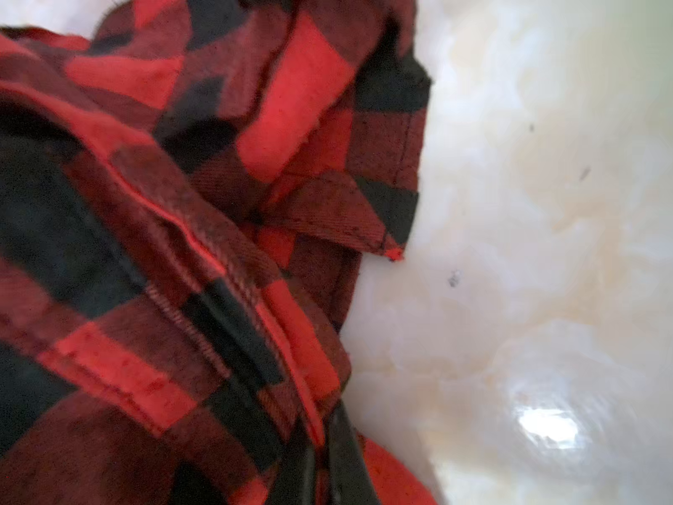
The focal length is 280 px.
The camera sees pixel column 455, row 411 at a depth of 105 mm.
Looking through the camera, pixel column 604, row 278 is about 91 mm away.
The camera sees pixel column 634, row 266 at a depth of 89 mm.
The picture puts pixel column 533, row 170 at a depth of 97 mm.
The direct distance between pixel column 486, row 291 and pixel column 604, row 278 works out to 32 mm.
